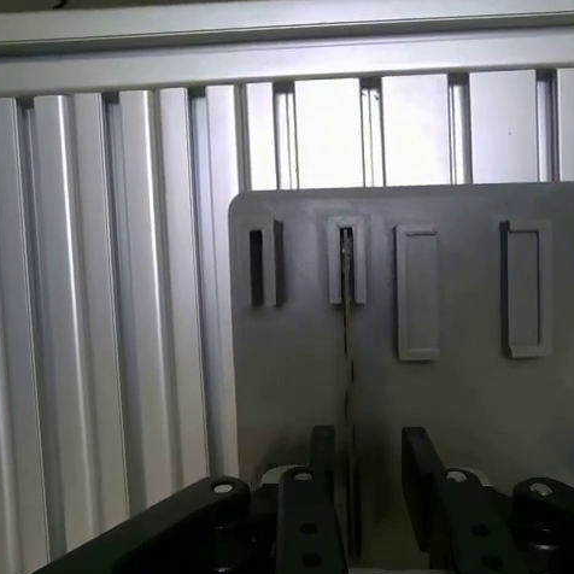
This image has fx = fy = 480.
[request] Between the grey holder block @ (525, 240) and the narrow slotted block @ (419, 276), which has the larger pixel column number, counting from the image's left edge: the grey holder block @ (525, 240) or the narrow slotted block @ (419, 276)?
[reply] The grey holder block
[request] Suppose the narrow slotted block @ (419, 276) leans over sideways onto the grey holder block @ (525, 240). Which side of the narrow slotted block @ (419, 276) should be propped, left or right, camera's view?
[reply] Right
